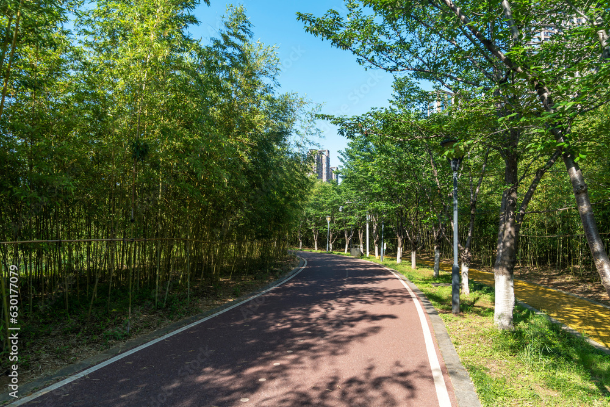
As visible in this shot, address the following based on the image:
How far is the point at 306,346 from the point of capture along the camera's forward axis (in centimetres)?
484

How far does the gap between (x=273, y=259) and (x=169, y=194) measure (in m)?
9.83

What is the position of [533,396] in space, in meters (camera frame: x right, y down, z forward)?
(2.48, 2.09, 3.41)

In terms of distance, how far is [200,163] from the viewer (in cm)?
626

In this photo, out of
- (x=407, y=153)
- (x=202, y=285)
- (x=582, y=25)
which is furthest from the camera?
(x=407, y=153)

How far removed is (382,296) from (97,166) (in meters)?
7.62

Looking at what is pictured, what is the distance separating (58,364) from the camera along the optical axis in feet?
13.2

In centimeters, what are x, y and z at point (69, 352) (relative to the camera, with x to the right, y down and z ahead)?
(-324, 205, 433)

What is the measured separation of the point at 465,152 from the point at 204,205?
6.50 metres

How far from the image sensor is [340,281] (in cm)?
1199

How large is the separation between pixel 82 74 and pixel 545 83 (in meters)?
7.17

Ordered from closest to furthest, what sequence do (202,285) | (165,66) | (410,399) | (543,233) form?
1. (410,399)
2. (165,66)
3. (202,285)
4. (543,233)

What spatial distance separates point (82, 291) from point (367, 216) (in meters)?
20.2

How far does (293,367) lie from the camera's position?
4.05 m

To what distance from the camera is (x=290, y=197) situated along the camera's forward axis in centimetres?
1389

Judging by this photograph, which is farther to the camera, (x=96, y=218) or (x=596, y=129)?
(x=96, y=218)

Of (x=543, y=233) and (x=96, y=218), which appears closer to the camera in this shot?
(x=96, y=218)

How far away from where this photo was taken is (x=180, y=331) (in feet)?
18.2

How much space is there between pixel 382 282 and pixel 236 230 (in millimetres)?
5706

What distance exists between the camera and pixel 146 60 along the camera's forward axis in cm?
583

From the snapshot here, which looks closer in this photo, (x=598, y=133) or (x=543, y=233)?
(x=598, y=133)

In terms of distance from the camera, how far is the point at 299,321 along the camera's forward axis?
6.27m

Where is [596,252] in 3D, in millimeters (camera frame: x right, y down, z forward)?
(3154, 535, 3412)
